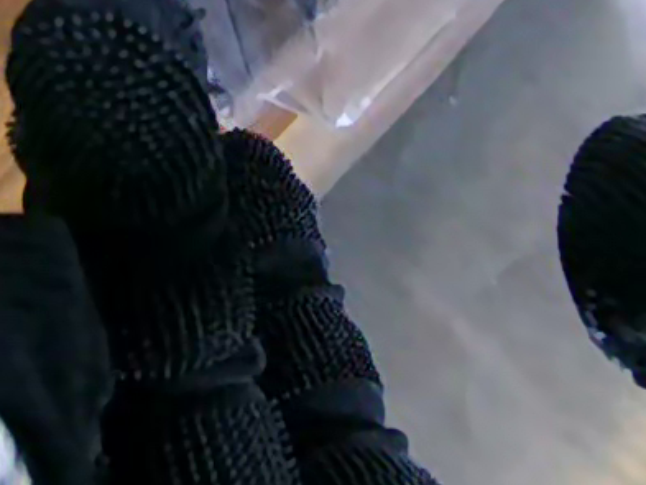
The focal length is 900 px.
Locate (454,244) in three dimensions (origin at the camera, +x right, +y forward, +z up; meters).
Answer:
(0.049, 0.381, 0.001)

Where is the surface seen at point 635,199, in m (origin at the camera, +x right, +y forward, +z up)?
(0.025, 0.083, 0.004)

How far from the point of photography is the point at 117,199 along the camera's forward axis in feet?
0.241

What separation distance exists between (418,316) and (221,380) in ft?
0.955

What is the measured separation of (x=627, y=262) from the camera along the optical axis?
0.083m

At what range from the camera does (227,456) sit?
8.1 centimetres

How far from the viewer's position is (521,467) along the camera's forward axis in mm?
361

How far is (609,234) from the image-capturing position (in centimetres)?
8.4

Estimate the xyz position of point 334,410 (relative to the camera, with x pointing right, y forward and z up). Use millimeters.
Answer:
(0, 118, -20)

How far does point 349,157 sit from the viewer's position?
39.0cm

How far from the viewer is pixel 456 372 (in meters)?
0.369

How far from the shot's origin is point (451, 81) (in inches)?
15.86

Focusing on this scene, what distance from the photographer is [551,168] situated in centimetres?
39.2
